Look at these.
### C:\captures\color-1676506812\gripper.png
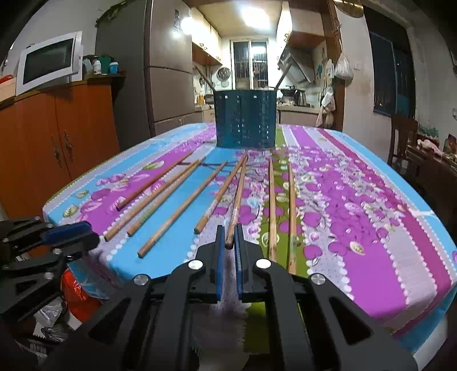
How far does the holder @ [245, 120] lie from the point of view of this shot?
373 mm.
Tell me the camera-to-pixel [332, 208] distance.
191 mm.
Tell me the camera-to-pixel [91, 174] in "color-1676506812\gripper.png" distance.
338 mm.
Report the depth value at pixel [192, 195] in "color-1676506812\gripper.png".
225 mm.
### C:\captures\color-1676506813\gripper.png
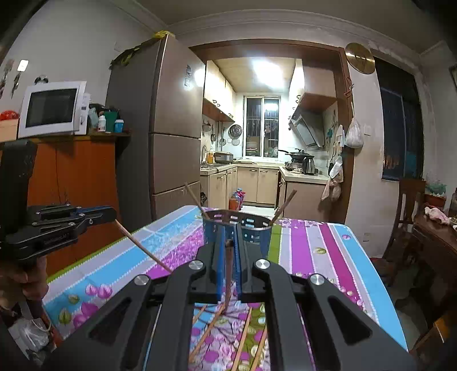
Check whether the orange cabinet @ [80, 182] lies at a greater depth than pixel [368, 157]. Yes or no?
No.
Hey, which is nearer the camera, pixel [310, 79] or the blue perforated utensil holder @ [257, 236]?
The blue perforated utensil holder @ [257, 236].
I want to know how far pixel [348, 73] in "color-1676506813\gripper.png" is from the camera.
1054 mm.
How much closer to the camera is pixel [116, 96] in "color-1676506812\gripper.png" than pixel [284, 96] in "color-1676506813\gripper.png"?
2319 mm.
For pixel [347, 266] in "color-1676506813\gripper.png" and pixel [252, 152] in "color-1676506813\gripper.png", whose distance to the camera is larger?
Pixel [252, 152] in "color-1676506813\gripper.png".
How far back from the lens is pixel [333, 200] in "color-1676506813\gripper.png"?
1398 mm.
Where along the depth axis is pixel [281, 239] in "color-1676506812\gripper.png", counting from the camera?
157 mm.
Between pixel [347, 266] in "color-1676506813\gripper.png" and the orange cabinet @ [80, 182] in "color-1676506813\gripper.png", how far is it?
1159 mm.
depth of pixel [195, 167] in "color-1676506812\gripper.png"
315 mm.
